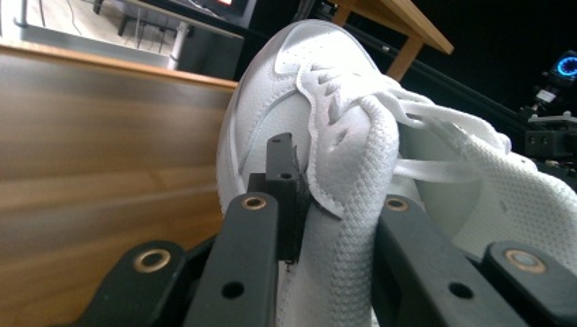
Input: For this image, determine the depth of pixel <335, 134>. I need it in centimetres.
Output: Around 9.8 cm.
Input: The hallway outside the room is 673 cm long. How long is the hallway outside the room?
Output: 673 cm
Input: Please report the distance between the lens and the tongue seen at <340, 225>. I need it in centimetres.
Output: Around 8.1 cm.
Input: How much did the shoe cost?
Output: The photo doesn't show the shoe's price, so I can't tell.
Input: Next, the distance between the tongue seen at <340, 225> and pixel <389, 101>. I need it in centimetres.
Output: Around 6.5 cm.
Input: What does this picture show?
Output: A black gripper is around part of a white lace-up shoe, with a brown wooden surface to the left and dark equipment in the background.
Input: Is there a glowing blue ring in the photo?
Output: Yes, at the upper right.
